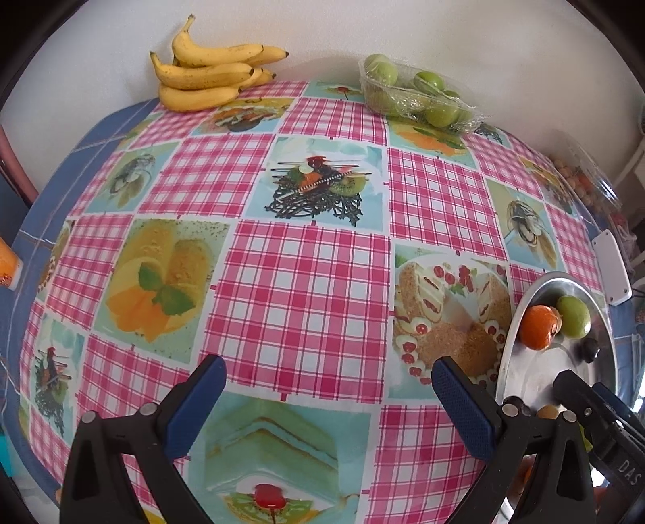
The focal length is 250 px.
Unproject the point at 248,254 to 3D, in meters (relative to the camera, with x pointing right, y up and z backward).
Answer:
(-0.058, 0.021, -0.176)

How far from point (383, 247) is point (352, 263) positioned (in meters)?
0.03

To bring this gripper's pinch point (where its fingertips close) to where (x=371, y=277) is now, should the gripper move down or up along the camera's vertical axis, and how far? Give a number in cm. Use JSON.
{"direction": "up", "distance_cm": 3.9}

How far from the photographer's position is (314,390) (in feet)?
0.46

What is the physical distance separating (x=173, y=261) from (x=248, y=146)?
147mm

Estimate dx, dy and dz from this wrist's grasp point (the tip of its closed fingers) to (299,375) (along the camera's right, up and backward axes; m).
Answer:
(-0.016, -0.021, -0.014)

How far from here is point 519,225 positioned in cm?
21.0

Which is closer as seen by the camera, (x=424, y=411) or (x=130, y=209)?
(x=424, y=411)

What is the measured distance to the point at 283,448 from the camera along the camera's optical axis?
0.12 meters

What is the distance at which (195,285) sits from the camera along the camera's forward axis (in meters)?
0.16

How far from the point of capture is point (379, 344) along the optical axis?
0.510ft

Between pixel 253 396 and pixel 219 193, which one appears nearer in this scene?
pixel 253 396

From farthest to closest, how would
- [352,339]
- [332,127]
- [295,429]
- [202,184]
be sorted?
[332,127] → [202,184] → [352,339] → [295,429]

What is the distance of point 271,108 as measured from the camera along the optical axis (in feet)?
0.88

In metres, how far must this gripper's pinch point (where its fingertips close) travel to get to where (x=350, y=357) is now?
0.03

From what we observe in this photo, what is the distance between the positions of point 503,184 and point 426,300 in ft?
0.70

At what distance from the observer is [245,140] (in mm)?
231

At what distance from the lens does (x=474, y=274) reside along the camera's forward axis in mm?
179

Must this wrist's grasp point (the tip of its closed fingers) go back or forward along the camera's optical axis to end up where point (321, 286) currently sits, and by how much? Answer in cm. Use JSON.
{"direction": "forward", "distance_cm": 3.8}

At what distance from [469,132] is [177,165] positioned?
0.38 metres

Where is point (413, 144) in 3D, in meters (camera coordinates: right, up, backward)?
(0.100, 0.162, -0.242)

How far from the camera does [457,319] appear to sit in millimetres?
164

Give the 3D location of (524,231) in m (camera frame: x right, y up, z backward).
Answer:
(0.220, 0.059, -0.207)

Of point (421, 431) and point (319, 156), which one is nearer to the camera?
point (421, 431)

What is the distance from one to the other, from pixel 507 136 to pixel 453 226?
322mm

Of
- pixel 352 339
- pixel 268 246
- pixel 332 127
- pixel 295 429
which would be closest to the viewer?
pixel 295 429

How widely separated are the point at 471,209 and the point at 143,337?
0.31 m
